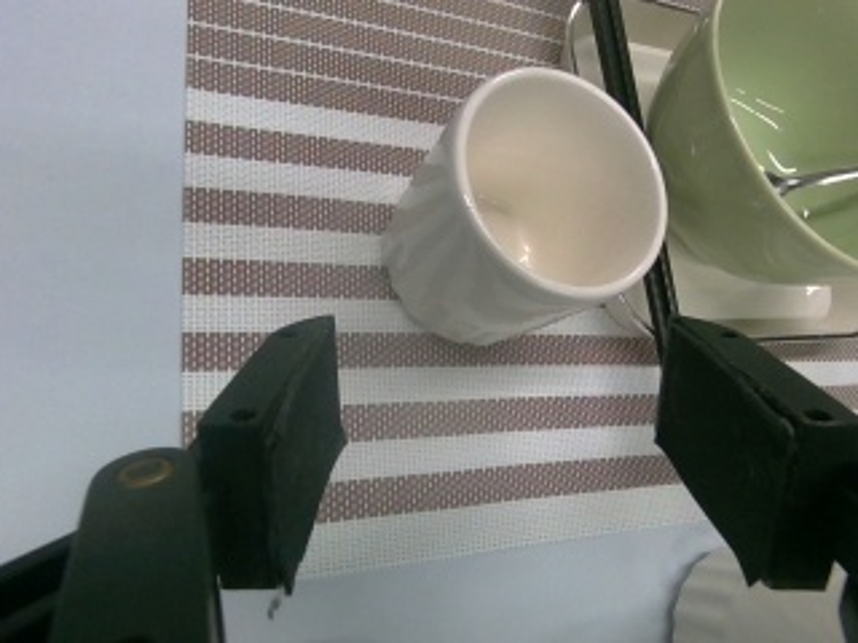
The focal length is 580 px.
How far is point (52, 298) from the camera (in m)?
0.16
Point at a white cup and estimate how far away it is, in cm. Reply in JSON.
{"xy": [532, 202], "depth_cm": 20.1}
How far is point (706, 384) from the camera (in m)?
0.09
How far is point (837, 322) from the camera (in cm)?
26.0
